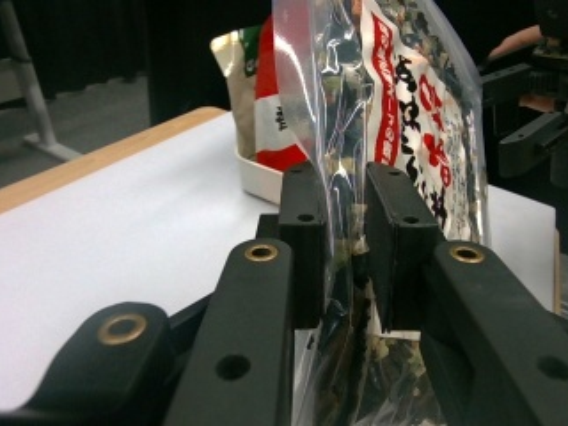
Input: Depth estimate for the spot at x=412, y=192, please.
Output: The camera is 9.1 cm from the spot at x=412, y=192.
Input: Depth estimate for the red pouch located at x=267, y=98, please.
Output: The camera is 38.1 cm from the red pouch located at x=267, y=98.
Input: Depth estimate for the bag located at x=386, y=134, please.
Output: The camera is 11.3 cm from the bag located at x=386, y=134.
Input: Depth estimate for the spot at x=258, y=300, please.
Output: The camera is 6.4 cm from the spot at x=258, y=300.
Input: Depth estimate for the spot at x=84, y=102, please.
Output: The camera is 230.6 cm from the spot at x=84, y=102.
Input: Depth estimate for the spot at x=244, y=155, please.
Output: The camera is 43.7 cm from the spot at x=244, y=155.
